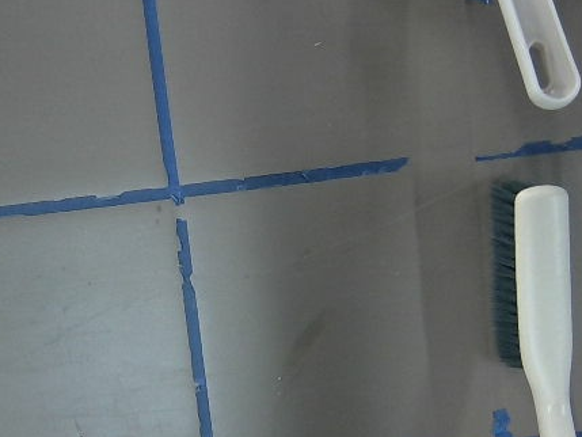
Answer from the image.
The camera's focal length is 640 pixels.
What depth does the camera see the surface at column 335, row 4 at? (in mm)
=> The surface at column 335, row 4 sits about 486 millimeters away.
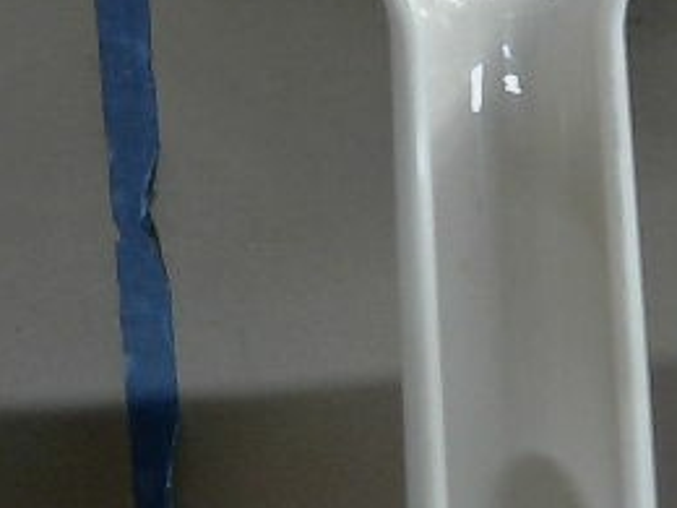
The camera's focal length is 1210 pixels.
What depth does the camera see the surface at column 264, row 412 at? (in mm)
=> The surface at column 264, row 412 sits about 246 millimeters away.
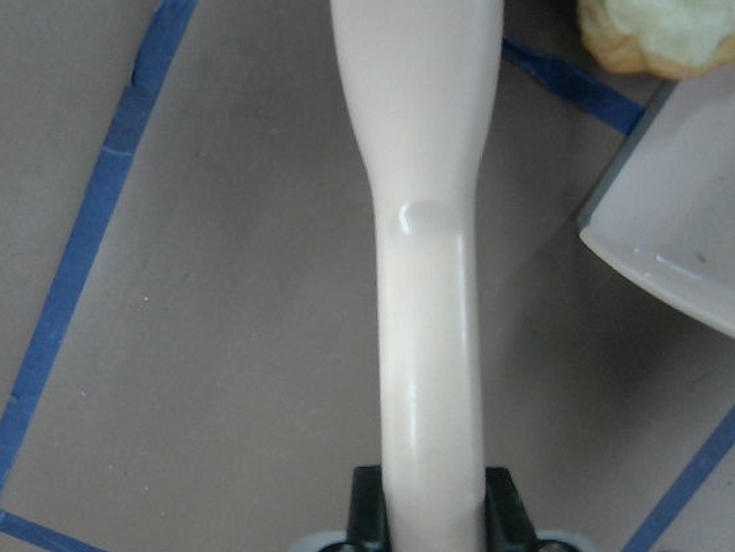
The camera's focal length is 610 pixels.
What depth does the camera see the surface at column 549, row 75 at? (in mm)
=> The surface at column 549, row 75 sits about 189 millimeters away.
